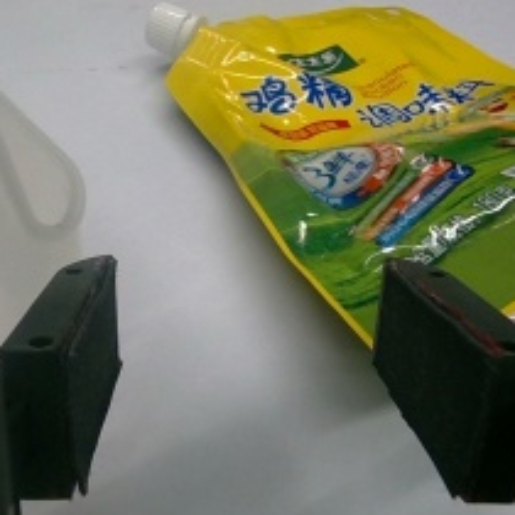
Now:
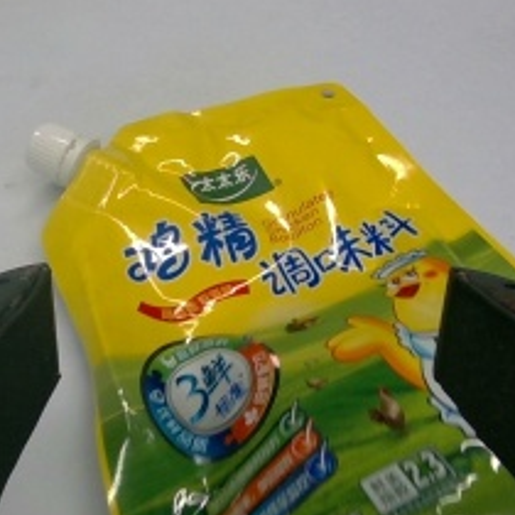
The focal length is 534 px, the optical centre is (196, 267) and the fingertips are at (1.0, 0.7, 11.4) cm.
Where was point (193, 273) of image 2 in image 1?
[301, 111]
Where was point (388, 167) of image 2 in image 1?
[457, 55]
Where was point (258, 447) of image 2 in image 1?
[394, 185]
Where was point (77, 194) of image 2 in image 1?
[194, 54]
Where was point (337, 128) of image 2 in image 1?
[406, 31]
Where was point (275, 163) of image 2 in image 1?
[357, 49]
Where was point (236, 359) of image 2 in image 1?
[356, 149]
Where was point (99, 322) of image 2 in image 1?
[232, 124]
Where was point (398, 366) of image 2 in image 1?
[509, 127]
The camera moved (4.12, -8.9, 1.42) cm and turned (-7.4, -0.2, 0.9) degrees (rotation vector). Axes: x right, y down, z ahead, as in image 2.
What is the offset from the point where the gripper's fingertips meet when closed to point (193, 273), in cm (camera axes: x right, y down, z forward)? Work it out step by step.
Same point in image 1: (301, 111)
Lens distortion: small
Corrected for the turn = (301, 111) rotated by (7.4, 0.2, -0.9) degrees = (305, 31)
Disparity in y = 31 - 273 = -242 px
Pixels from centre = 31 - 267 = -236 px
Depth = (focal length * move down - pixels from centre * move ahead) / disparity = (534 * (-8.9) - (-236) * 1.42) / (-242) = (-4752.6 - (-335.12)) / (-242) = -4417.48 / (-242) = 18.3 cm
Right of the camera = (x - centre x) * depth / focal length = (193 - 196) * 18.3 / 534 = -0.1 cm
Down from the camera = (y - centre y) * depth / focal length = (273 - 267) * 18.3 / 534 = 0.2 cm
From the fingertips = (right, down, depth) - fingertips = (-0.1, 0.2, 18.3) - (1.0, 0.7, 11.4) = (-1.1, -0.5, 6.9) cm
Would closing now pinch that exact spot? no
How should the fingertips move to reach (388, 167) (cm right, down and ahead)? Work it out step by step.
Same point in image 1: (457, 55)
Lens distortion: small
Corrected for the turn = (457, 55) rotated by (7.4, 0.2, -0.9) degrees = (472, -35)
Disparity in y = -35 - 167 = -202 px
Pixels from centre = -35 - 267 = -302 px
Depth = (focal length * move down - pixels from centre * move ahead) / disparity = (534 * (-8.9) - (-302) * 1.42) / (-202) = (-4752.6 - (-428.84)) / (-202) = -4323.76 / (-202) = 21.4 cm
Right of the camera = (x - centre x) * depth / focal length = (388 - 196) * 21.4 / 534 = 7.7 cm
Down from the camera = (y - centre y) * depth / focal length = (167 - 267) * 21.4 / 534 = -4.0 cm
From the fingertips = (right, down, depth) - fingertips = (7.7, -4.0, 21.4) - (1.0, 0.7, 11.4) = (6.7, -4.7, 10.0) cm
Would closing now pinch that exact spot? no
